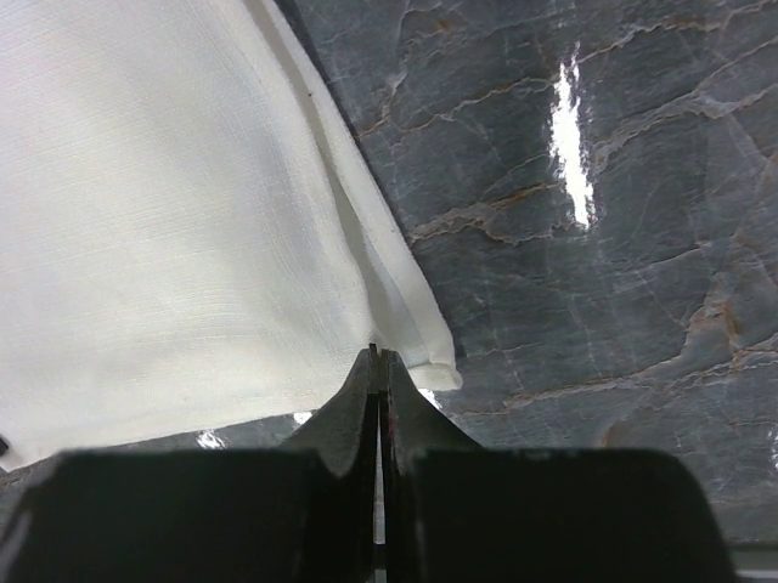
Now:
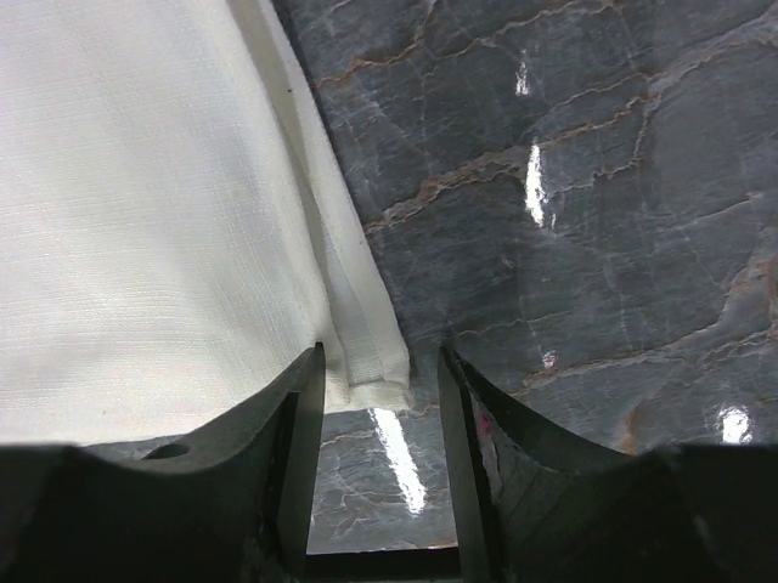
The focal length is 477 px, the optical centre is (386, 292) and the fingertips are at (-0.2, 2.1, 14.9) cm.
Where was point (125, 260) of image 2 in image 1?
[183, 264]
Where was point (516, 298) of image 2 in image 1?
[490, 331]
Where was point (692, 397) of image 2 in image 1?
[663, 420]
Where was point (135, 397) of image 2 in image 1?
[207, 386]
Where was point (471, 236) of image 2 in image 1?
[445, 278]
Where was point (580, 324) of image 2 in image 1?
[551, 354]
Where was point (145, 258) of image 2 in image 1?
[199, 260]
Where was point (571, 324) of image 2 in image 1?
[543, 354]
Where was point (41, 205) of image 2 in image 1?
[109, 222]
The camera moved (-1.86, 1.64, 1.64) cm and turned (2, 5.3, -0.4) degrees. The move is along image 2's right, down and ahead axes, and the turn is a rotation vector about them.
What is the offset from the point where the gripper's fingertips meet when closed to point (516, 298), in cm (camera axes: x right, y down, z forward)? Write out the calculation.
Match in image 1: (490, 331)
Lens distortion: small
Corrected for the turn = (490, 331) rotated by (-2, -5.3, 0.4) degrees = (445, 348)
Parallax in x = 445 - 516 = -71 px
Pixels from centre = 445 - 386 = 59 px
Depth = (focal length * move right - pixels from centre * move ahead) / parallax = (477 * (-1.86) - 59 * 1.64) / (-71) = (-887.22 - 96.76) / (-71) = -983.98 / (-71) = 13.9 cm
Right of the camera = (x - centre x) * depth / focal length = (516 - 386) * 13.9 / 477 = 3.8 cm
Down from the camera = (y - centre y) * depth / focal length = (298 - 292) * 13.9 / 477 = 0.2 cm
Offset = (right, down, depth) - fingertips = (3.8, 0.2, 13.9) - (-0.2, 2.1, 14.9) = (4.0, -1.9, -1.0) cm
Between the fingers? no
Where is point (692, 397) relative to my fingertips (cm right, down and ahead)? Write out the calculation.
Match in image 1: (663, 420)
Lens distortion: small
Corrected for the turn = (663, 420) rotated by (-2, -5.3, 0.4) degrees = (608, 433)
Parallax in x = 608 - 692 = -84 px
Pixels from centre = 608 - 386 = 222 px
Depth = (focal length * move right - pixels from centre * move ahead) / parallax = (477 * (-1.86) - 222 * 1.64) / (-84) = (-887.22 - 364.08) / (-84) = -1251.3 / (-84) = 14.9 cm
Right of the camera = (x - centre x) * depth / focal length = (692 - 386) * 14.9 / 477 = 9.6 cm
Down from the camera = (y - centre y) * depth / focal length = (397 - 292) * 14.9 / 477 = 3.3 cm
Offset = (right, down, depth) - fingertips = (9.6, 3.3, 14.9) - (-0.2, 2.1, 14.9) = (9.8, 1.2, 0.0) cm
Between the fingers? no
